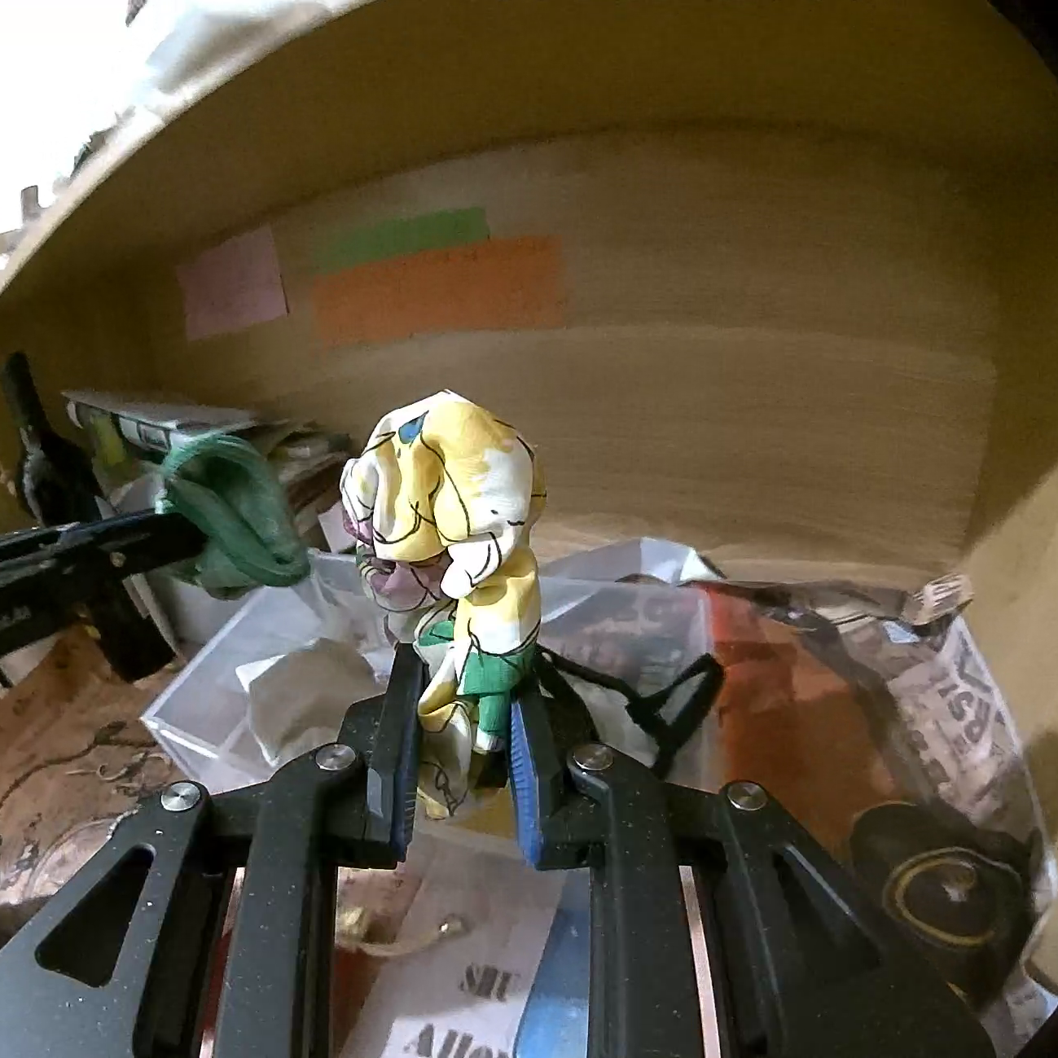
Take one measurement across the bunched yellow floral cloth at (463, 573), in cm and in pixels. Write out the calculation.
Real size ≈ 7.1 cm
Endpoints: (416, 402), (508, 730)
Size in the image = √((508 - 416)² + (730 - 402)²) = 341 px
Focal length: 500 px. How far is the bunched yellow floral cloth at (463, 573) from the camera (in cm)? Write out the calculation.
Depth = focal length × real size / size in the image = 500 × 7.1 / 341 = 10.4 cm
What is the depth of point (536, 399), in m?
0.34
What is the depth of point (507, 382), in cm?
34.4
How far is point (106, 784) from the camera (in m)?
0.25
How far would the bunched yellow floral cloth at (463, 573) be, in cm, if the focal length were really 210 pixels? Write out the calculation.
Depth = focal length × real size / size in the image = 210 × 7.1 / 341 = 4.4 cm
